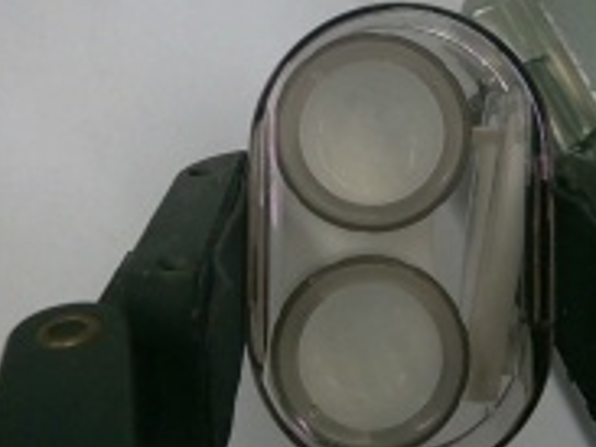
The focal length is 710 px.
i need the depth for pixel 379,40
[A] 8.2 cm
[B] 4.3 cm
Answer: A
Farther one, pixel 86,354 or pixel 219,96?
[A] pixel 86,354
[B] pixel 219,96
Answer: B
Depth estimate for pixel 301,435, please.
[A] 12.6 cm
[B] 8.5 cm
[C] 18.7 cm
Answer: B
depth of pixel 294,432
[A] 14.1 cm
[B] 5.1 cm
[C] 8.5 cm
Answer: C
I want to know how far pixel 164,233 is from the camera.
[A] 7.6 cm
[B] 4.5 cm
[C] 12.9 cm
[D] 21.8 cm
Answer: A
how far away is pixel 1,409 from the camera in this shot
[A] 3.2 cm
[B] 10.3 cm
[C] 5.8 cm
[D] 18.6 cm
Answer: C
